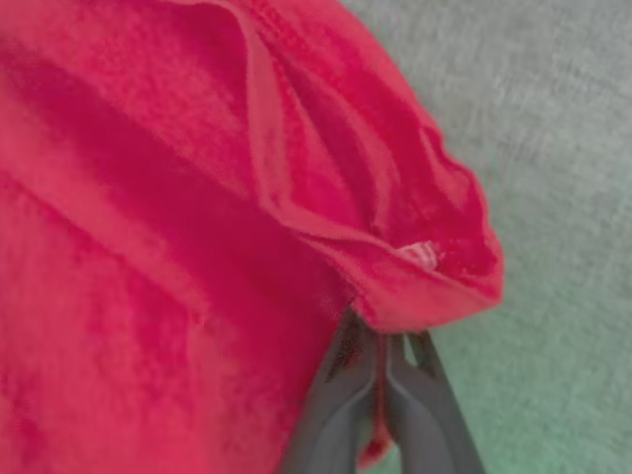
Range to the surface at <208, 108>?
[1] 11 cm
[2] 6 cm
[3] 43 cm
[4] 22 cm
[1] 11 cm
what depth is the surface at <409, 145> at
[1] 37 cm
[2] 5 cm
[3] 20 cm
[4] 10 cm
[4] 10 cm
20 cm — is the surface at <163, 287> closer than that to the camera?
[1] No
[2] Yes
[2] Yes
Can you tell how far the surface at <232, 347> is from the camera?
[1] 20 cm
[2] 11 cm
[2] 11 cm
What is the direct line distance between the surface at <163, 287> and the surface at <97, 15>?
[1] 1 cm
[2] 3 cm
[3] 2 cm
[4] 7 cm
[4] 7 cm
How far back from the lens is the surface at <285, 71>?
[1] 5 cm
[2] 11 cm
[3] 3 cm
[2] 11 cm
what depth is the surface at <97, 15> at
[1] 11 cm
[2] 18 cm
[1] 11 cm
